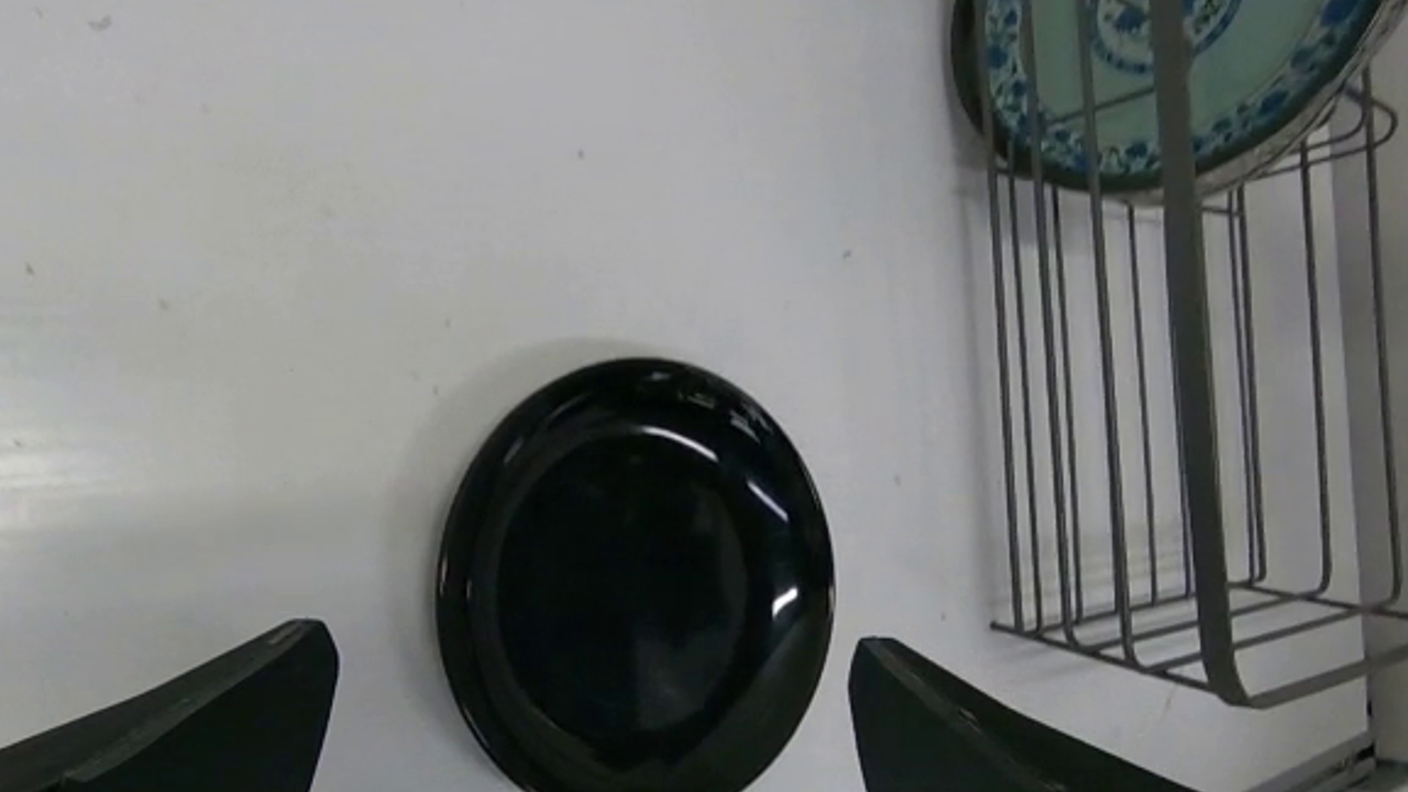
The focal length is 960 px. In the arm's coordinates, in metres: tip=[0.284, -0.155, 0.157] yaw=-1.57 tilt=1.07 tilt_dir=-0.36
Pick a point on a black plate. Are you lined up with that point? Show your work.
Black plate: pixel (634, 592)
Going straight down, the gripper lands at: (328, 634)
Gap right in the image ≈ 0.097 m
Gap up in the image ≈ 0.013 m
Image right, in the arm's axes = (cos(yaw), sin(yaw)) = (cos(-1.57), sin(-1.57)) = (0.001, -1.000)
Image up, in the arm's axes = (-sin(yaw), cos(yaw)) = (1.000, 0.001)
Move = gap right · image right + gap up · image up = 0.097 · (0.001, -1.000) + 0.013 · (1.000, 0.001) = (0.013, -0.097) m
New position = tip + move = (0.284, -0.155) + (0.013, -0.097) = (0.297, -0.252) m
Distance to move = √(0.013² + (-0.097)²) = 0.098 m
Lined up (within 0.02 m)? 0.098 ≥ 0.02, so no
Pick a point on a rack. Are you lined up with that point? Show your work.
Rack: pixel (1128, 563)
Going straight down, the gripper lands at: (328, 634)
Gap right in the image ≈ 0.390 m
Gap up in the image ≈ 0.035 m
Image right, in the arm's axes = (cos(yaw), sin(yaw)) = (cos(-1.57), sin(-1.57)) = (0.001, -1.000)
Image up, in the arm's axes = (-sin(yaw), cos(yaw)) = (1.000, 0.001)
Move = gap right · image right + gap up · image up = 0.390 · (0.001, -1.000) + 0.035 · (1.000, 0.001) = (0.035, -0.390) m
New position = tip + move = (0.284, -0.155) + (0.035, -0.390) = (0.319, -0.545) m
Distance to move = √(0.035² + (-0.390)²) = 0.392 m
Lined up (within 0.02 m)? 0.392 ≥ 0.02, so no
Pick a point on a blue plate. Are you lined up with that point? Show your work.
Blue plate: pixel (1287, 20)
Going straight down, the gripper lands at: (328, 634)
Gap right in the image ≈ 0.296 m
Gap up in the image ≈ 0.220 m
Image right, in the arm's axes = (cos(yaw), sin(yaw)) = (cos(-1.57), sin(-1.57)) = (0.001, -1.000)
Image up, in the arm's axes = (-sin(yaw), cos(yaw)) = (1.000, 0.001)
Move = gap right · image right + gap up · image up = 0.296 · (0.001, -1.000) + 0.220 · (1.000, 0.001) = (0.220, -0.296) m
New position = tip + move = (0.284, -0.155) + (0.220, -0.296) = (0.504, -0.451) m
Distance to move = √(0.220² + (-0.296)²) = 0.369 m
Lined up (within 0.02 m)? 0.369 ≥ 0.02, so no
